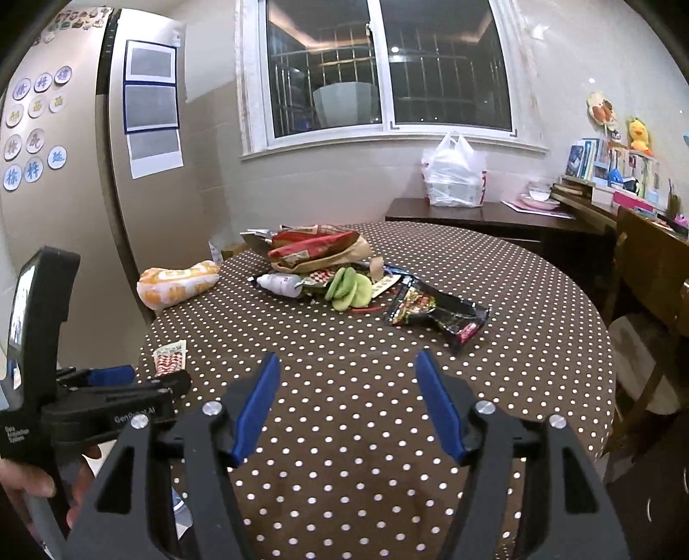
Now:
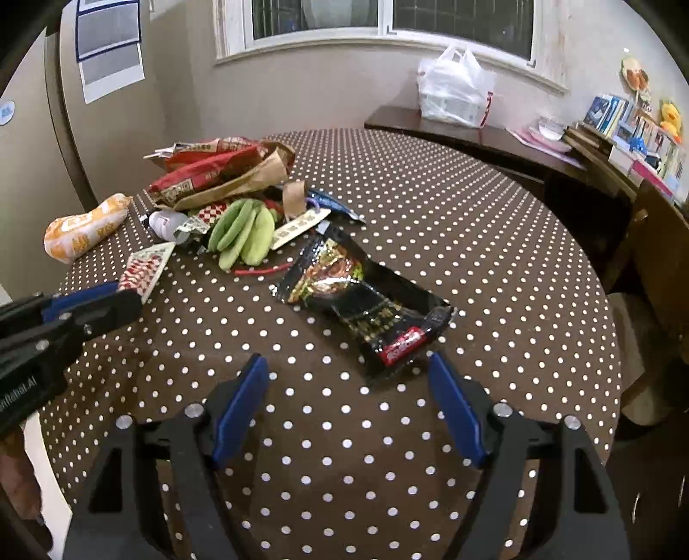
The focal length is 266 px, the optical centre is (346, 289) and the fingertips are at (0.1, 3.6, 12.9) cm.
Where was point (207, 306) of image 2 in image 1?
[334, 331]
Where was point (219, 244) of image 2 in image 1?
[336, 294]
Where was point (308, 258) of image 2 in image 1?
[400, 298]
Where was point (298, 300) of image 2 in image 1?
[402, 319]
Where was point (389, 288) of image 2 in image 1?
[453, 307]
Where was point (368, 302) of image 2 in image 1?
[445, 314]
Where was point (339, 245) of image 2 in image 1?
[417, 290]
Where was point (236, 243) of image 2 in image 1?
[350, 292]
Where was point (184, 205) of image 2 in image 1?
[300, 269]
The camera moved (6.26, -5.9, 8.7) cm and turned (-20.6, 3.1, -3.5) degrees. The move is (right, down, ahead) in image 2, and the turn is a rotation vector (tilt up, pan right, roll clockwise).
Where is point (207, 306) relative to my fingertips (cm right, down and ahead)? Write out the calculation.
Match in image 1: (334, 331)
Lens distortion: too large to triangulate
Depth by eye ≈ 14.8 cm
Right of the camera ≈ -8.6 cm
Down from the camera ≈ 1.0 cm
From the fingertips = (right, down, depth) - fingertips = (-8.6, 1.0, 14.8) - (0.1, 3.6, 12.9) = (-8.7, -2.6, 1.9) cm
Between the fingers? no
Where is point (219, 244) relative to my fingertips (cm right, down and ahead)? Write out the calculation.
Match in image 1: (336, 294)
Lens distortion: too large to triangulate
Depth by eye ≈ 15.8 cm
Right of the camera ≈ -8.3 cm
Down from the camera ≈ -2.9 cm
From the fingertips = (right, down, depth) - fingertips = (-8.3, -2.9, 15.8) - (0.1, 3.6, 12.9) = (-8.4, -6.5, 2.9) cm
Between the fingers? no
